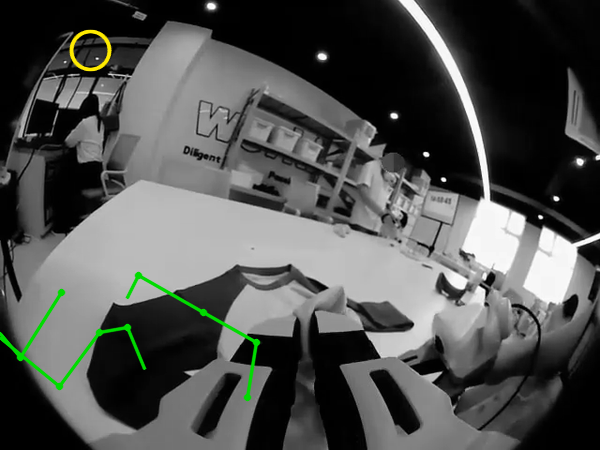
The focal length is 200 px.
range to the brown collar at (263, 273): 15.9 in
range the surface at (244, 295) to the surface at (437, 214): 90.8 in
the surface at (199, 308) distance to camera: 9.4 in
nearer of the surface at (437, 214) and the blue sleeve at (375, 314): the blue sleeve at (375, 314)
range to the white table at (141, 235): 13.2 in
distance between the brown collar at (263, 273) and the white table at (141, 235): 11.8 in
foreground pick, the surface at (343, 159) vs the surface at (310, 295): the surface at (310, 295)
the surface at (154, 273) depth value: 10.2 in
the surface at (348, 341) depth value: 2.8 in
